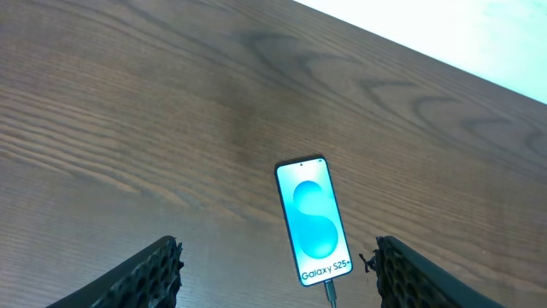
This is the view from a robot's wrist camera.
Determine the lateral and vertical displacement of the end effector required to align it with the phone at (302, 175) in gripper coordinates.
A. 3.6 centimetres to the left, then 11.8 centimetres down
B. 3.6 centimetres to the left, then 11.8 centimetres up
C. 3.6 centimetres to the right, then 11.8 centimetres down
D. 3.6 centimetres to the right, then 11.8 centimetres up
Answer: C
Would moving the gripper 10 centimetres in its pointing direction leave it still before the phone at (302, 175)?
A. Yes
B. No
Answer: A
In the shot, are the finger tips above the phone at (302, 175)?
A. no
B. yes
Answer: A
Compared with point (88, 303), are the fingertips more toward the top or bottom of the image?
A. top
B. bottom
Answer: A
